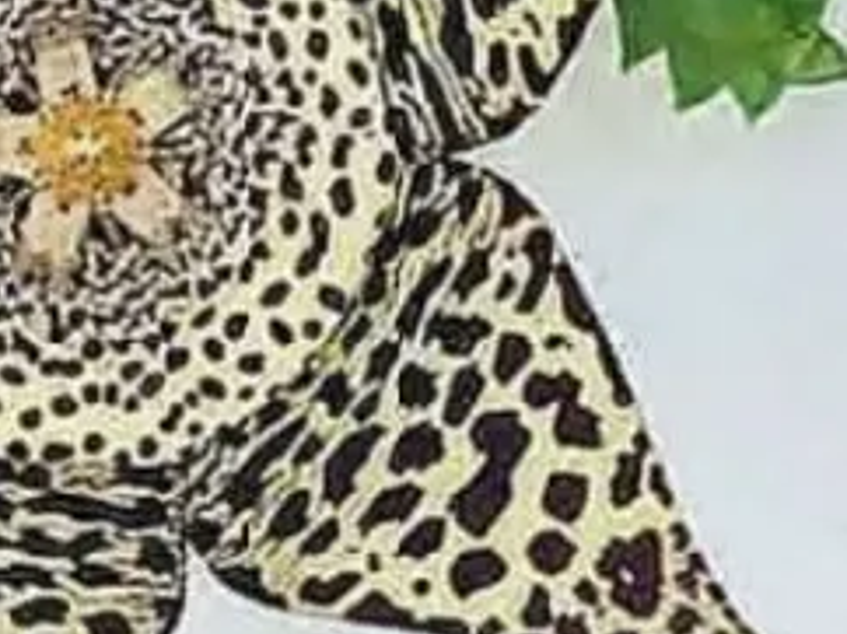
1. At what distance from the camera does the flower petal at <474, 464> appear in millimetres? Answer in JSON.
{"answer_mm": 419}
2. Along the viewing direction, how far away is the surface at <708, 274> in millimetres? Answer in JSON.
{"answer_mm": 445}
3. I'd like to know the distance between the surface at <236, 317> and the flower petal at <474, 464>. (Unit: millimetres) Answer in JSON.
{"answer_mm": 20}
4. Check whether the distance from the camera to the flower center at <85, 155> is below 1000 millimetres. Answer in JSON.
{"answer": true}
